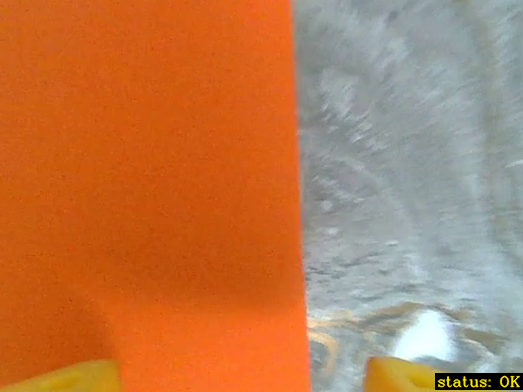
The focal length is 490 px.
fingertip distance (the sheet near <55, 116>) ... 6.1 cm
